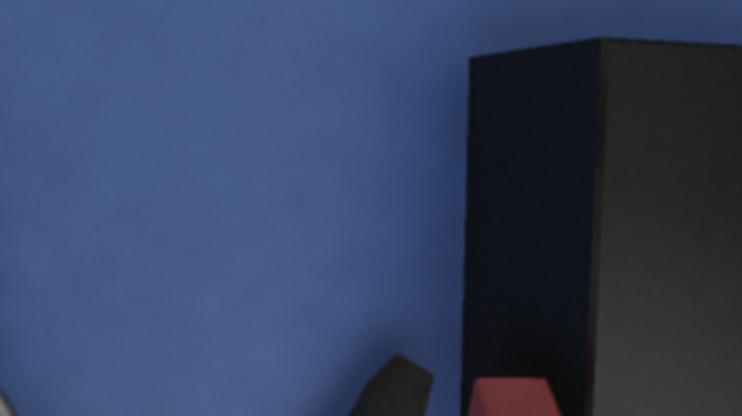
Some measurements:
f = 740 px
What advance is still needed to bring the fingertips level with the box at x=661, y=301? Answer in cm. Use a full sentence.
Along where the gripper points, the separation between its tips and the box at x=661, y=301 is 2.2 cm.

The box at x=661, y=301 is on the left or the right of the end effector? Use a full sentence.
To grasp the box at x=661, y=301, the jaws have to slide right.

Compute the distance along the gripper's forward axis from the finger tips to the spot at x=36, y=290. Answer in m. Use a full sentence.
Ignoring sideways offset, the spot at x=36, y=290 is ahead of the fingertips along the gripper's pointing direction by 0.021 m.

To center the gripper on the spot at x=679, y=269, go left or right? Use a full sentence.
Relative to the gripper, the spot at x=679, y=269 is on the right.

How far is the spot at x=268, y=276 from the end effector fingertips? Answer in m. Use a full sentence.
From the fingertips, the distance to the spot at x=268, y=276 comes to 0.034 m.

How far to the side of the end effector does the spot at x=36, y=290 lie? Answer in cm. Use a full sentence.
Measured left/right from the fingertips, the spot at x=36, y=290 sits 3.1 cm left.

